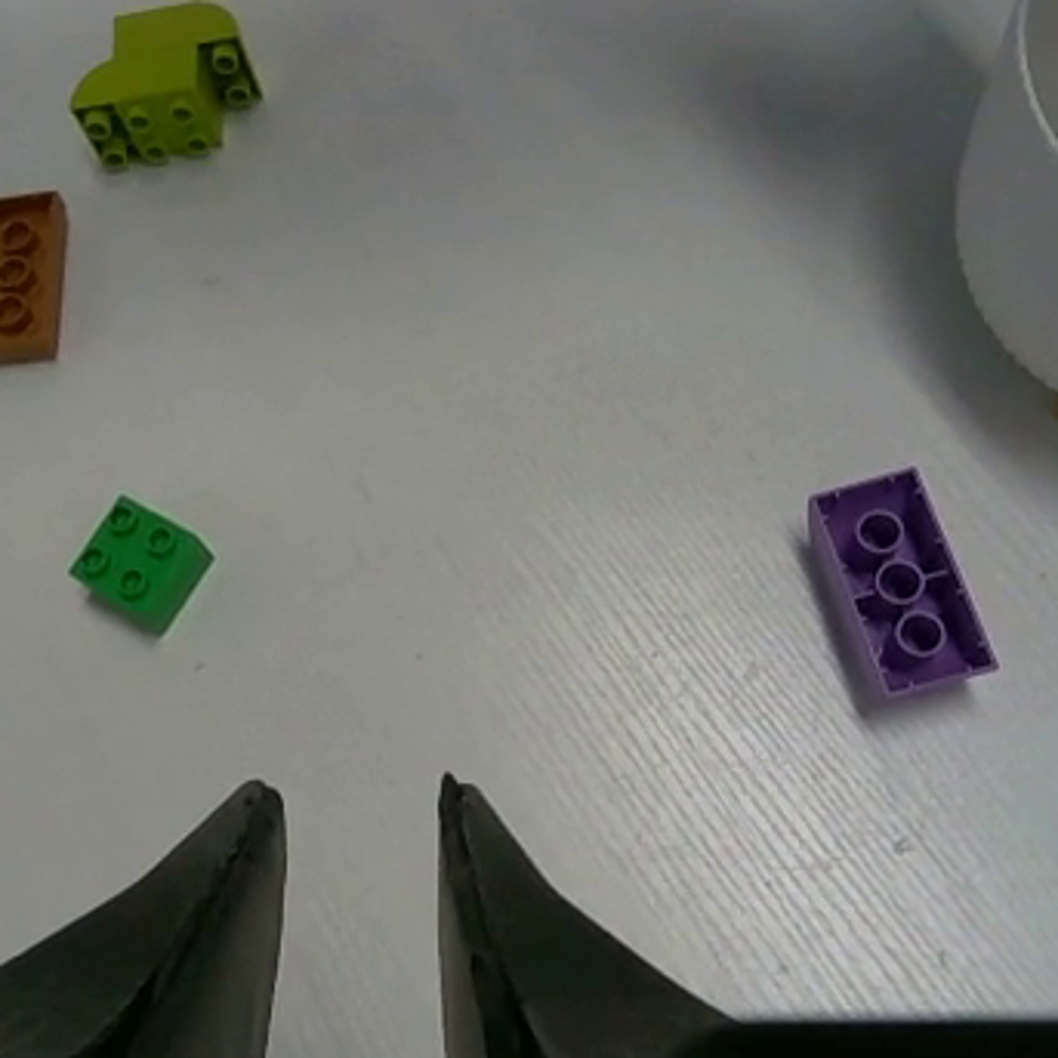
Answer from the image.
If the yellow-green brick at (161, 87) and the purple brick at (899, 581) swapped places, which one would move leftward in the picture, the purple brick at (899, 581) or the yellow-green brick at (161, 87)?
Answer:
the purple brick
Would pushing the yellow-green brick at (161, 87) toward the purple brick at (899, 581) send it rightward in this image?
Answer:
yes
